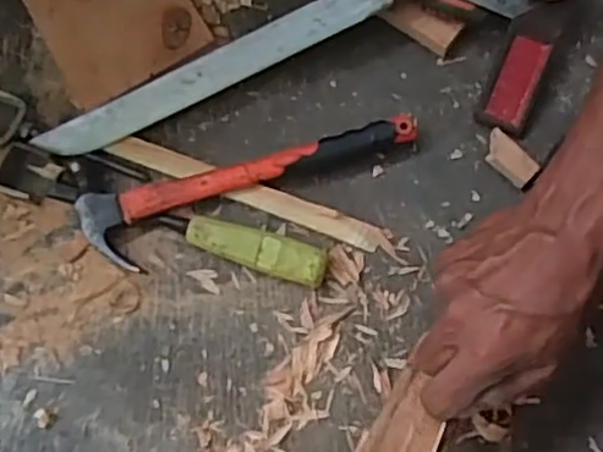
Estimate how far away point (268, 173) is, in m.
0.558
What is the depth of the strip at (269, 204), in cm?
57.6
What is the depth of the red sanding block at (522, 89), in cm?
59.3
